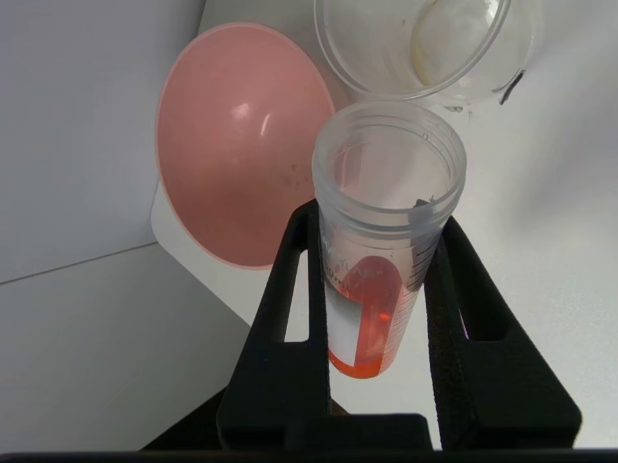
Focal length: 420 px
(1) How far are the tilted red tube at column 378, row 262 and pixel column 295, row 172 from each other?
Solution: 9.1in
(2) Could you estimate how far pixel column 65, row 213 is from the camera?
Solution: 14.0in
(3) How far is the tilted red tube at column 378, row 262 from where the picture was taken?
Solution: 4.0in
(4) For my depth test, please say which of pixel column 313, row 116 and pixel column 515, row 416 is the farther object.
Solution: pixel column 313, row 116
